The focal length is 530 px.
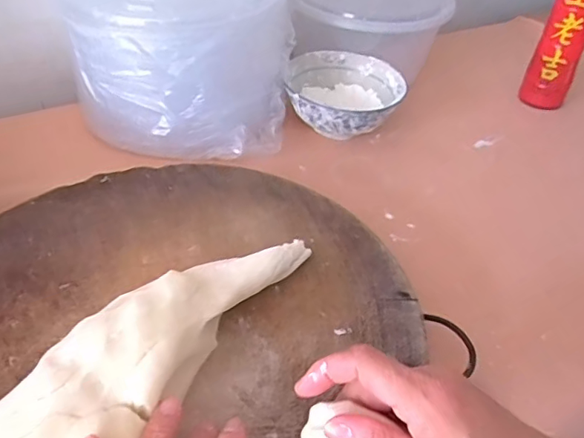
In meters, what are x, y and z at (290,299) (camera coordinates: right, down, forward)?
(-0.001, 0.060, 0.395)

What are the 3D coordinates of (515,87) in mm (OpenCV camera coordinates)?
(330, -193, 775)

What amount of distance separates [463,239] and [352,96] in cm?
25.8

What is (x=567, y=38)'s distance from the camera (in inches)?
26.80

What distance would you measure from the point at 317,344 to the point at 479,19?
0.961 m

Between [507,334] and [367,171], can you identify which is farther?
[367,171]

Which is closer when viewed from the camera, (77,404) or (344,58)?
(77,404)

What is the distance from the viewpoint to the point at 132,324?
0.995 ft

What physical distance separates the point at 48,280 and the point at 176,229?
0.104 meters

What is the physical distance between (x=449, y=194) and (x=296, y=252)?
0.253 metres

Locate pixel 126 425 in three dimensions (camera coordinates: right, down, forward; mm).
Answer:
(-86, 107, 273)

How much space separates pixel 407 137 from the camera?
65.6 centimetres

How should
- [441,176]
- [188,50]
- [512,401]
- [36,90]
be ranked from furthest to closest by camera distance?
1. [36,90]
2. [441,176]
3. [188,50]
4. [512,401]

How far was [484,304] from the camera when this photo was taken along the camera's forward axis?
1.493 ft

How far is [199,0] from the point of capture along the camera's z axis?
0.533 meters

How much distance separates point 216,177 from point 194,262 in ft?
0.362

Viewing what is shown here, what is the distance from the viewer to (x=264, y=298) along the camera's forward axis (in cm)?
39.2

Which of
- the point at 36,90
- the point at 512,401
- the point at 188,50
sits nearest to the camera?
the point at 512,401

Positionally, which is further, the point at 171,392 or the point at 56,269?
the point at 56,269

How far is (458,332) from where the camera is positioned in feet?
1.321

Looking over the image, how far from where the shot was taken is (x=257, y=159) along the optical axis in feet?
1.886

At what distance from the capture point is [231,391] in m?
0.333

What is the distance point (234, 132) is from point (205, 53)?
0.301 ft
